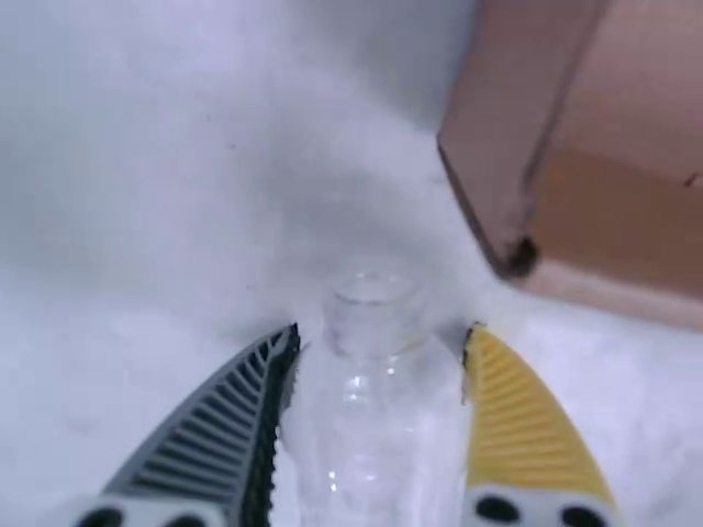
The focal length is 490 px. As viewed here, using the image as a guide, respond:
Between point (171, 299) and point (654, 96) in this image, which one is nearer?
point (654, 96)

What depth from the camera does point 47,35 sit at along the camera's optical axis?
0.093m

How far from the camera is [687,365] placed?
0.126 meters

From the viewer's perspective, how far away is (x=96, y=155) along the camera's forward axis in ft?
0.339

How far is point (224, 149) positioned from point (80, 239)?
0.134 feet

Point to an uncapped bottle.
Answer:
(367, 429)

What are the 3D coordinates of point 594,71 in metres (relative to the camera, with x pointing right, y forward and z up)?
(0.044, 0.091, 0.035)

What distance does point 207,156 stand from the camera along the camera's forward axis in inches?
4.05

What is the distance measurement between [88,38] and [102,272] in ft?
0.167

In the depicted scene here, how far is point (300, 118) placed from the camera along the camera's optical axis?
0.099 metres

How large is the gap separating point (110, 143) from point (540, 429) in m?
0.101

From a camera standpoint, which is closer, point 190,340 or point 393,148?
point 393,148

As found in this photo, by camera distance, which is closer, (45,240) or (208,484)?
(208,484)

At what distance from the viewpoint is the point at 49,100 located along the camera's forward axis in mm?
98

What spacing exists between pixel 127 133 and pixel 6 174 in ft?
0.097

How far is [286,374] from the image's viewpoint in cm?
11.1

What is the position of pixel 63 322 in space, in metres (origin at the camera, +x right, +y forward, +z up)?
(-0.072, 0.124, -0.014)

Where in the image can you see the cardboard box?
[571,187]

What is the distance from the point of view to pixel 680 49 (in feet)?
0.291
